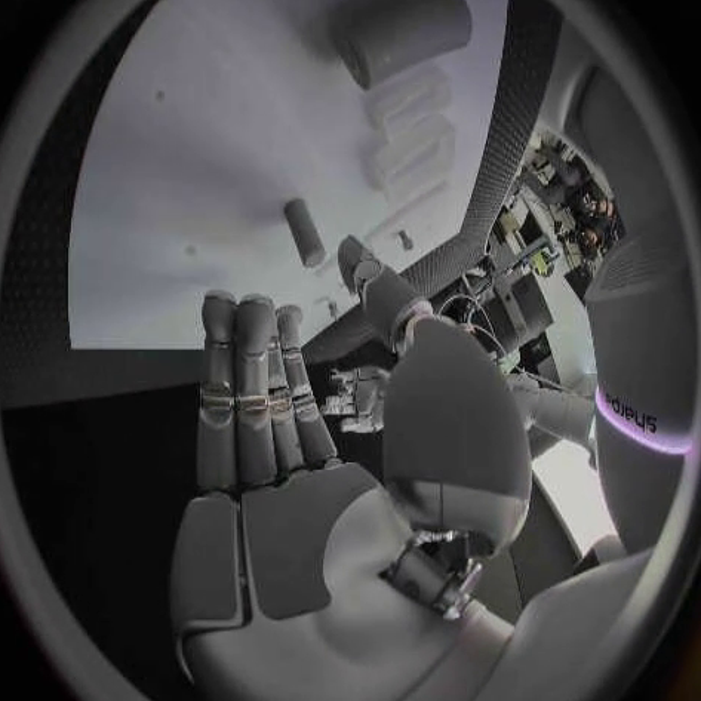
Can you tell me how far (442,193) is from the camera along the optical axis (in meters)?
0.19

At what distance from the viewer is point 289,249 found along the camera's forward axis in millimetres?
169

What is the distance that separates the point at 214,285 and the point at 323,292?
0.15m

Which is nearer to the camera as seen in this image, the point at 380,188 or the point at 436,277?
the point at 380,188

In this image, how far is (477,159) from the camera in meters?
0.16

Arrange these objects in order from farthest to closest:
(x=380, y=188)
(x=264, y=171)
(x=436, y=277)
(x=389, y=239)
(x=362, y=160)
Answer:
(x=436, y=277) > (x=389, y=239) > (x=380, y=188) > (x=362, y=160) > (x=264, y=171)

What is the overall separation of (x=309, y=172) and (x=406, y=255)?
223mm

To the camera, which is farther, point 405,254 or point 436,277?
point 436,277

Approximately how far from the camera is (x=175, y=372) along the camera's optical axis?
0.741ft

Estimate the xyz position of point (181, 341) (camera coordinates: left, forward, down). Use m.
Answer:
(0.194, 0.177, -0.008)

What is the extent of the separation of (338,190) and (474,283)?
1.30 meters

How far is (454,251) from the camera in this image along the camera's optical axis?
0.41 metres

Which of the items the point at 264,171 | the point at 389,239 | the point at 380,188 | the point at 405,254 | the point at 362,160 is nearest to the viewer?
the point at 264,171

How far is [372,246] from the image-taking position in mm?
229

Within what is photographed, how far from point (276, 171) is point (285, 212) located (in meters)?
0.02

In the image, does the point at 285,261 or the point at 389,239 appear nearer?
the point at 285,261

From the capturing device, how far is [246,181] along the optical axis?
9.5 centimetres

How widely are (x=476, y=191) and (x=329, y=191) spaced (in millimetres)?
244

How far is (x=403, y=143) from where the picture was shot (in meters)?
0.12

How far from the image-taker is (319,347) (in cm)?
53.7

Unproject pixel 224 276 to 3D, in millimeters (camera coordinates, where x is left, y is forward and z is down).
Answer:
(111, 149, -53)

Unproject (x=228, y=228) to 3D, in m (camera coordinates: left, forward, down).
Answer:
(0.086, 0.115, -0.070)

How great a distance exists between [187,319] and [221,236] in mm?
93
